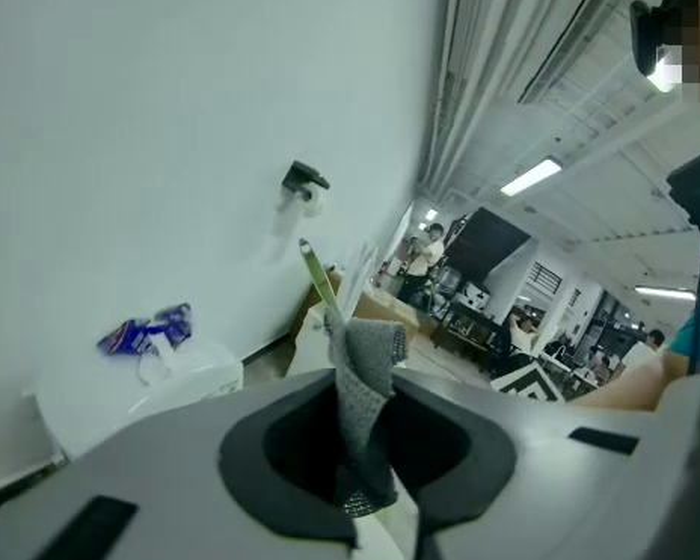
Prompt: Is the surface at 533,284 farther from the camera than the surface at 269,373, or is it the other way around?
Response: surface at 533,284

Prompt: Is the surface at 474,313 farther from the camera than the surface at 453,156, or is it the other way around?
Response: surface at 474,313

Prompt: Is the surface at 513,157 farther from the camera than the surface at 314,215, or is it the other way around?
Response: surface at 513,157

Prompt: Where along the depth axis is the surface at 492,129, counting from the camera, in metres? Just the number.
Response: 2.09

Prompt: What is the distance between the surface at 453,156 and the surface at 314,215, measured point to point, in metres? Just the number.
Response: 2.70

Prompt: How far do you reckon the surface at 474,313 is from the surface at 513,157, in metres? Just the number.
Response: 2.47

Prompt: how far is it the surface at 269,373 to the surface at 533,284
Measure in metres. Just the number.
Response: 4.83

